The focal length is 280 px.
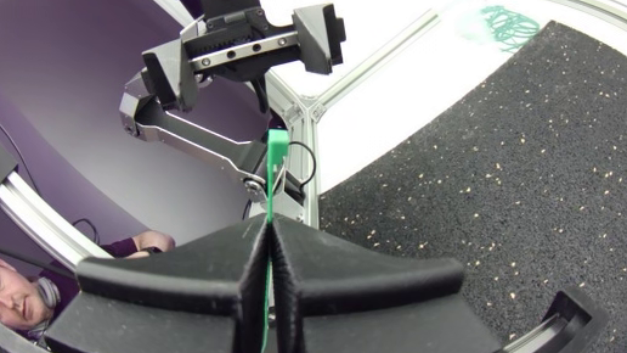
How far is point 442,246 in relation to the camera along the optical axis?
29.6 centimetres

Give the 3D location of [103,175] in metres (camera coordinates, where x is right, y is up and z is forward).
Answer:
(-1.018, -0.025, 1.075)

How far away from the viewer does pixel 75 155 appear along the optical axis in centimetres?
97.4

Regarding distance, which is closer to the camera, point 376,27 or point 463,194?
point 463,194

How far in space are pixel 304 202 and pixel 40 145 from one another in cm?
129.3

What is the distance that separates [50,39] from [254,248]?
1.91 metres

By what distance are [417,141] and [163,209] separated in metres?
1.29

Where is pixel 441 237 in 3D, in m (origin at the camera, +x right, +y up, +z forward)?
(0.156, -0.076, 0.305)

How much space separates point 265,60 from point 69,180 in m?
1.30

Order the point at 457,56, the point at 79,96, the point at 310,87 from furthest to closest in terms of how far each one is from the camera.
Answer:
1. the point at 79,96
2. the point at 310,87
3. the point at 457,56

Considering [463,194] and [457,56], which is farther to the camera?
[457,56]

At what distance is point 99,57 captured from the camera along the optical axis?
1184mm

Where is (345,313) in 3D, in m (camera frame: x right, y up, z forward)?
(0.006, -0.023, 0.043)

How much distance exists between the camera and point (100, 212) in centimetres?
100.1

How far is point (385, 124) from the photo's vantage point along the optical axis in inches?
21.48

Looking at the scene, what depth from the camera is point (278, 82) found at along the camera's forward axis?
75.2cm

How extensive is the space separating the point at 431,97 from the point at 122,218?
4.366 feet

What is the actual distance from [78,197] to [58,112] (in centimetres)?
47.6

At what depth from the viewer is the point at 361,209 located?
0.43 meters

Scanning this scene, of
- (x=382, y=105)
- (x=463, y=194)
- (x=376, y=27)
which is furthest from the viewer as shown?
(x=376, y=27)

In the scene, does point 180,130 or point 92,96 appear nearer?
point 180,130

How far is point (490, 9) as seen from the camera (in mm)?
308

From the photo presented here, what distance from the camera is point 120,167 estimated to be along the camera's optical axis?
1164 mm
